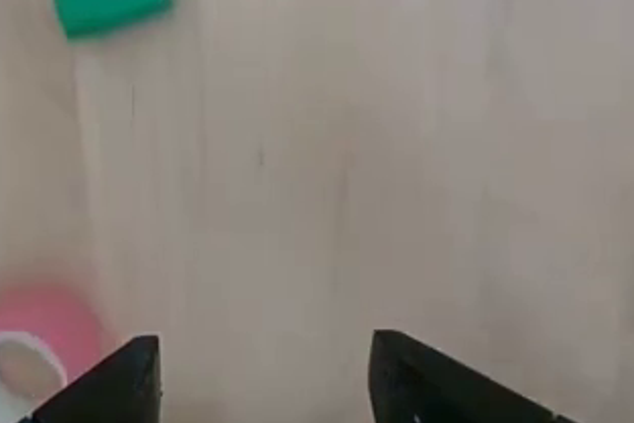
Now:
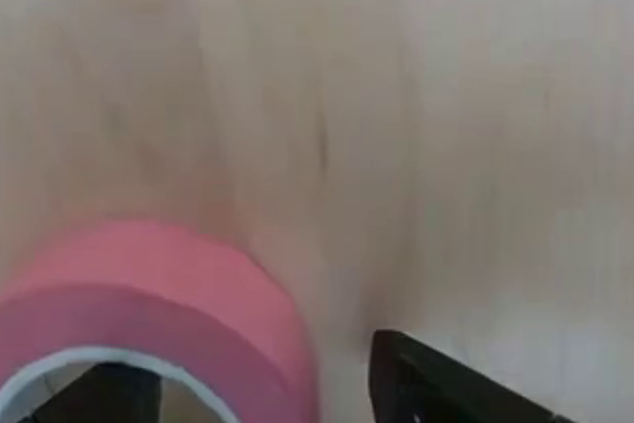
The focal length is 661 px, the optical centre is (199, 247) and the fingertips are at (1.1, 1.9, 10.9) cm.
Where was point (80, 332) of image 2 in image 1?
[22, 322]
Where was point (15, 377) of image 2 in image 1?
out of view
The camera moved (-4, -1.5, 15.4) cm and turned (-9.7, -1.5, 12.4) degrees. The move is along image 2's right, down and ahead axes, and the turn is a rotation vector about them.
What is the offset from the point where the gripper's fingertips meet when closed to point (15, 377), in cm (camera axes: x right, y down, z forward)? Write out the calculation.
In image 1: out of view, so can't triangulate
Depth by eye: about 10.0 cm
Right of the camera = (x - centre x) * depth / focal length = (15 - 199) * 10.0 / 661 = -2.8 cm
Down from the camera = (y - centre y) * depth / focal length = (377 - 247) * 10.0 / 661 = 2.0 cm
From the fingertips = (right, down, depth) - fingertips = (-2.8, 2.0, 10.0) - (1.1, 1.9, 10.9) = (-3.9, 0.1, -0.9) cm
Is that point where the fingertips would close? maybe
